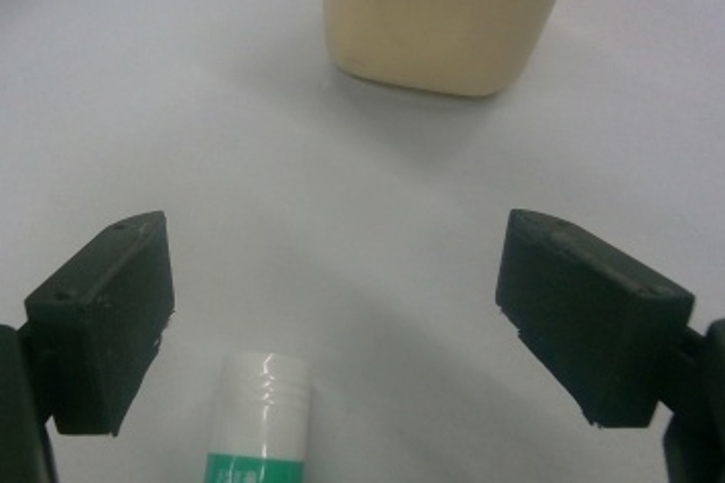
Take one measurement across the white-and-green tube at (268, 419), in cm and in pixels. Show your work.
Real size ≈ 2.4 cm
Endpoints: (214, 415), (307, 423)
Apparent size = √((307 - 214)² + (423 - 415)²) = 93 px
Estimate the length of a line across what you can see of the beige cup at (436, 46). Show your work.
Real size ≈ 7.7 cm
Endpoints: (327, 46), (535, 46)
Apparent size = 535 - 327 = 208 px
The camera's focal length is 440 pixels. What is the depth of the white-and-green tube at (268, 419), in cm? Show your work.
Depth = focal length × real size / apparent size = 440 × 2.4 / 93 = 11.4 cm
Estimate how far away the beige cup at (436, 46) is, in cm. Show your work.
Depth = focal length × real size / apparent size = 440 × 7.7 / 208 = 16.3 cm
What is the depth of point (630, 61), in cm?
18.5
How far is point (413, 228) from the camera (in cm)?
15.9
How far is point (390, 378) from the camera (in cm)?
13.6
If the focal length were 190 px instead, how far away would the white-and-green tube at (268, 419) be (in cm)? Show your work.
Depth = focal length × real size / apparent size = 190 × 2.4 / 93 = 4.9 cm
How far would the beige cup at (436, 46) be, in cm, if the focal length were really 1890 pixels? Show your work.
Depth = focal length × real size / apparent size = 1890 × 7.7 / 208 = 70.0 cm
